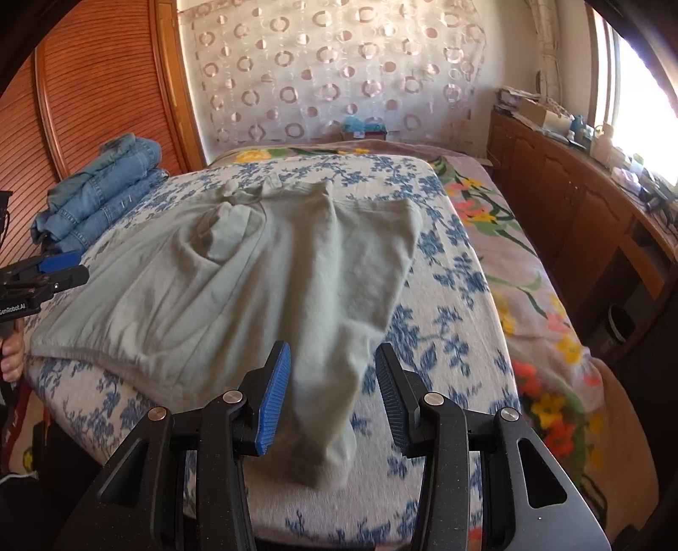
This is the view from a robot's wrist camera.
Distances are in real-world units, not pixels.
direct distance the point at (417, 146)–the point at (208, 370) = 1399 mm.
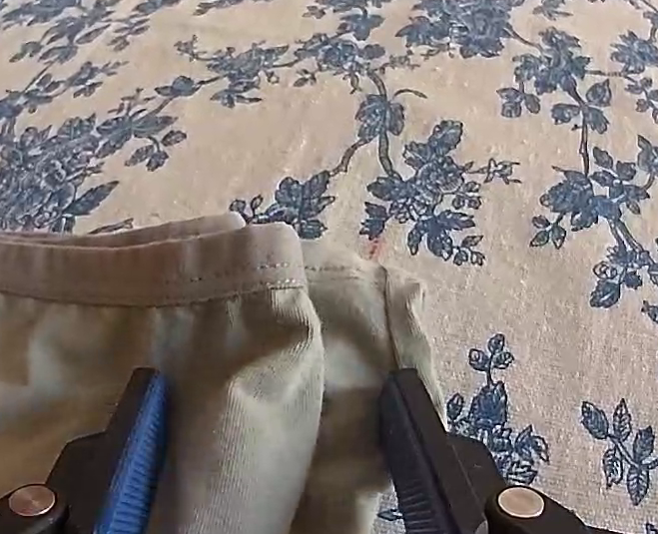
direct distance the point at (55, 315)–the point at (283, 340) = 56 mm.
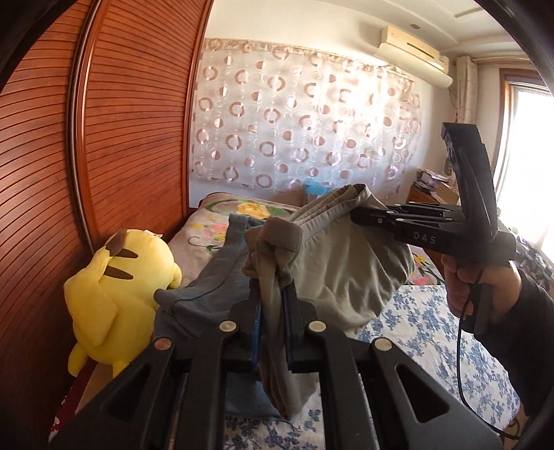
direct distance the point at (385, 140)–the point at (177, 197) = 1864 mm.
